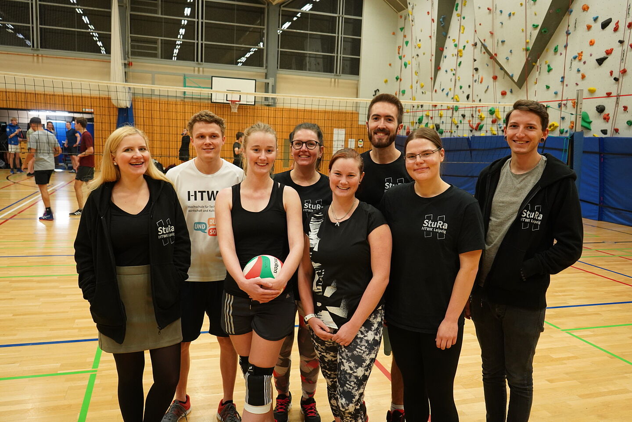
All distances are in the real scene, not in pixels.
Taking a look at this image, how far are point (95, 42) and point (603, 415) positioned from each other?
16728 mm

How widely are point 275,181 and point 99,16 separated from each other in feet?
51.1

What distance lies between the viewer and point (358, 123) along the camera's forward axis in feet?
46.9

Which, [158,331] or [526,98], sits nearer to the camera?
[158,331]

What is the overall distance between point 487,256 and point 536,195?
1.24 ft

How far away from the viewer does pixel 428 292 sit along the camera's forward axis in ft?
6.63

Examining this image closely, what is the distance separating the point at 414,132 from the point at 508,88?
9951 mm

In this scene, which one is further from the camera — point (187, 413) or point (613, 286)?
point (613, 286)

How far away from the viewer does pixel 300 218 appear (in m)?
2.29

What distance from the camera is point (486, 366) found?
2.29 metres

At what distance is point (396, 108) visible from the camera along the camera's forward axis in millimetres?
2568

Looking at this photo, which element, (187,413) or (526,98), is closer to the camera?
(187,413)

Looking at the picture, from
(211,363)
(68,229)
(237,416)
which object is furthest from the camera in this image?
(68,229)

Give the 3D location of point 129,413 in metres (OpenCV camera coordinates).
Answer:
(-0.96, 1.04, 2.20)

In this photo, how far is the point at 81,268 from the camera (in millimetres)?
2039

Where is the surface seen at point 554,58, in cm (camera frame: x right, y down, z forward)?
(522, -334, 941)

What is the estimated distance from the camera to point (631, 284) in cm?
554

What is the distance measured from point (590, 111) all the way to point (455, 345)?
895 centimetres

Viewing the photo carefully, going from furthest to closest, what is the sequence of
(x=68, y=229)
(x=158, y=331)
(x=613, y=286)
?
(x=68, y=229), (x=613, y=286), (x=158, y=331)

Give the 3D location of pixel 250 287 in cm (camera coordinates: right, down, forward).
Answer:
(-32, 37, 208)

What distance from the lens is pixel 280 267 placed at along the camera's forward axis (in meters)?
2.18

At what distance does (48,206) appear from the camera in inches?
318

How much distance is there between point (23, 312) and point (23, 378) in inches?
54.9
